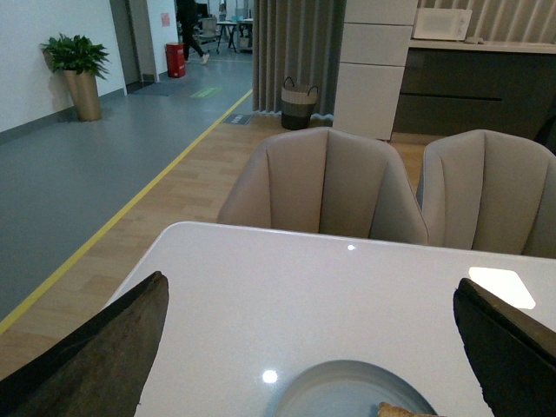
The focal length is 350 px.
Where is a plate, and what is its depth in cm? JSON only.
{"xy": [339, 391], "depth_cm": 44.3}
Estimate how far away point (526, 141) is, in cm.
80.2
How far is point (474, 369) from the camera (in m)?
0.092
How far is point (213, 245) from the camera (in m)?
0.753
